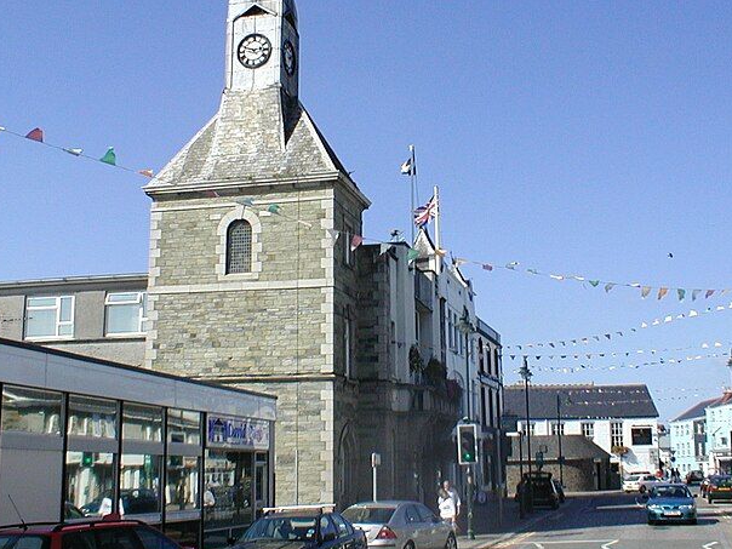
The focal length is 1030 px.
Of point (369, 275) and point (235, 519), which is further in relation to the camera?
point (369, 275)

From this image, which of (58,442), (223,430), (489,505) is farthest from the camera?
(489,505)

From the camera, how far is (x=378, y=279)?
37.5 meters

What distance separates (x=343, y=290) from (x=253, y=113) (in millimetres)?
7393

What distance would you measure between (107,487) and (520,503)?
28656 mm

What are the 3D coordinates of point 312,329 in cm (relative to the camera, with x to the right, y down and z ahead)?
(-177, 178, 3367)

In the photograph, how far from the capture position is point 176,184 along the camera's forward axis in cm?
3540

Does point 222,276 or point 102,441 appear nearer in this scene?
point 102,441

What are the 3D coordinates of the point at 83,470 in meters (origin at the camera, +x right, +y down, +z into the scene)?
(-5.00, 3.47, 18.26)

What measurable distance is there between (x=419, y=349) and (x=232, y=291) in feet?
40.3

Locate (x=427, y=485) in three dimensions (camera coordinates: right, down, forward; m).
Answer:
(2.50, 8.61, 42.14)

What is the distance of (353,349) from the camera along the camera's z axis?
36626mm

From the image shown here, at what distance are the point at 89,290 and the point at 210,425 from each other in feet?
56.9

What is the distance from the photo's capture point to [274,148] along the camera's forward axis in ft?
118

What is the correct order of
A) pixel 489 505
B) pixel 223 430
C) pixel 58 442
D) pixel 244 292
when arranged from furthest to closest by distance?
1. pixel 489 505
2. pixel 244 292
3. pixel 223 430
4. pixel 58 442

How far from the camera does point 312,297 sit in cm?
3390

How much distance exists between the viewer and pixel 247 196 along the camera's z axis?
35.2 meters

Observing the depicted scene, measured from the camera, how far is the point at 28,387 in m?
17.0

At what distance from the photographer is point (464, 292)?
57188 mm

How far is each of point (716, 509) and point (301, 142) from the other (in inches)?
1029

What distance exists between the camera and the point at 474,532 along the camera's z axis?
107ft

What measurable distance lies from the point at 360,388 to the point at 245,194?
801cm

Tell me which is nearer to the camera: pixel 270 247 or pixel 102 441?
pixel 102 441
